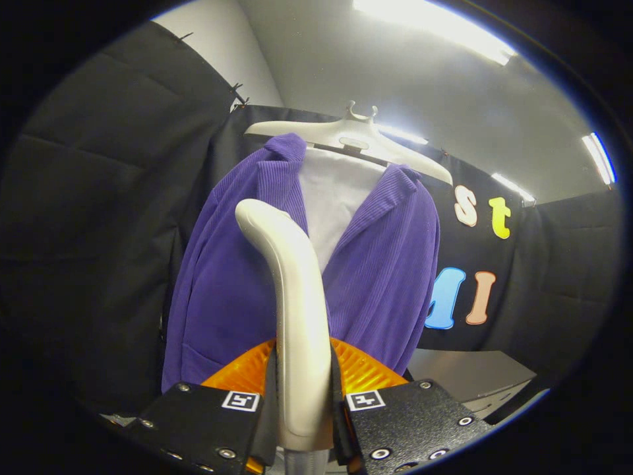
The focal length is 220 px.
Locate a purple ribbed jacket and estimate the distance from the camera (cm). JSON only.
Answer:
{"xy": [382, 277], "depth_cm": 26.8}

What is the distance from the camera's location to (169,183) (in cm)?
69.6

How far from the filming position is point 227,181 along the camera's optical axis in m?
0.313

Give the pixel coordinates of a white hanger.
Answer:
[353, 135]

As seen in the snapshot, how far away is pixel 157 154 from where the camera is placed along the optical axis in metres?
0.596

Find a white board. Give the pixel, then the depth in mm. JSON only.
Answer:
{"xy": [336, 198], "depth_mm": 304}

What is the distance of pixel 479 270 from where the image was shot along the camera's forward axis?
0.814m

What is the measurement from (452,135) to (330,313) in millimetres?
3092

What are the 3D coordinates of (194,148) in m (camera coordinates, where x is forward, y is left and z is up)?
(0.779, 0.538, 0.469)

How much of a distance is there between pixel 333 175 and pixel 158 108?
2.566 ft

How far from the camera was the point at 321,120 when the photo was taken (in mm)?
905

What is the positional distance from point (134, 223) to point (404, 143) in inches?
49.51

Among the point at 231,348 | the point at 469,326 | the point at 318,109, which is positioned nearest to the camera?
the point at 231,348

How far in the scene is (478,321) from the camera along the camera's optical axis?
2.477ft

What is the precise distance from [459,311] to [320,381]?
0.987 meters

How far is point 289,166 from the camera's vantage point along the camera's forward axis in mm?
258

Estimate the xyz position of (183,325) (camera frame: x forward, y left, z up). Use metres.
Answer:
(0.253, 0.197, -0.150)

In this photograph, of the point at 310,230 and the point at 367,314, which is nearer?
the point at 367,314

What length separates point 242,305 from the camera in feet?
0.836

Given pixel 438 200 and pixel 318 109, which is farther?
pixel 318 109

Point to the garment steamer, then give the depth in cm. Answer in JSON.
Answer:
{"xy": [297, 297], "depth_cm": 12.1}
